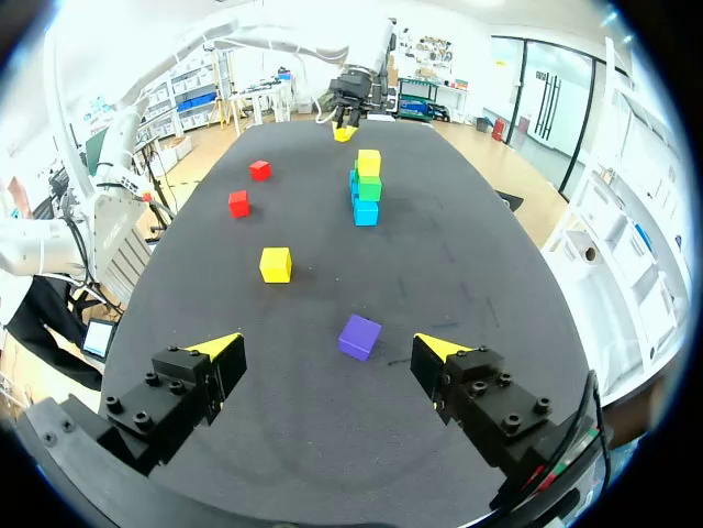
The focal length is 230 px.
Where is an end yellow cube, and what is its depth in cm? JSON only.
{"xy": [277, 263], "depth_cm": 24.9}
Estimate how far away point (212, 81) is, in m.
2.703
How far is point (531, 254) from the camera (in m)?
0.293
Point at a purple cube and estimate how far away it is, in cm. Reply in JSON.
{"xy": [357, 340], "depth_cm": 19.0}
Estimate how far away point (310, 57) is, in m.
2.689
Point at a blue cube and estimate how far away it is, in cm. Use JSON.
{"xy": [365, 209], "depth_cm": 31.9}
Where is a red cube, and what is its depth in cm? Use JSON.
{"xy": [259, 169], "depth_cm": 41.7}
